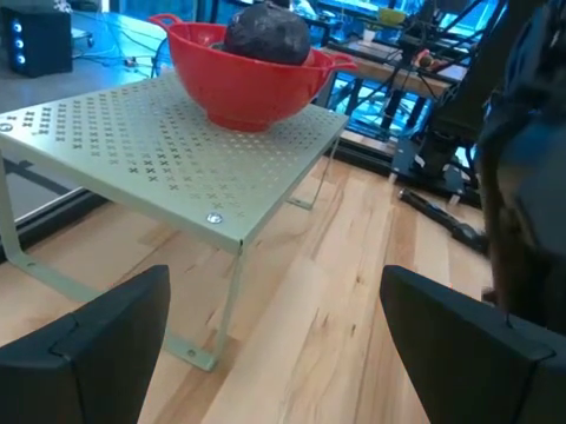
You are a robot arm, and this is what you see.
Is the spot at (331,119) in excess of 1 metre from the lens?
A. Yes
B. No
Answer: B
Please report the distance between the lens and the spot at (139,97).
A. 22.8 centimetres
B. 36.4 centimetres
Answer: B
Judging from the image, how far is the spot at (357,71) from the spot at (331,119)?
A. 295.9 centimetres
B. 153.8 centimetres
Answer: B
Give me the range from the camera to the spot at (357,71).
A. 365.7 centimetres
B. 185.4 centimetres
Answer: B
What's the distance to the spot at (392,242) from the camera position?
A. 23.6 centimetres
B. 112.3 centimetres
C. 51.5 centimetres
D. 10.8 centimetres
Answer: C
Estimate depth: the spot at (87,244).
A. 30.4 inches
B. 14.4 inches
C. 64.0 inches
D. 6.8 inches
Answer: B
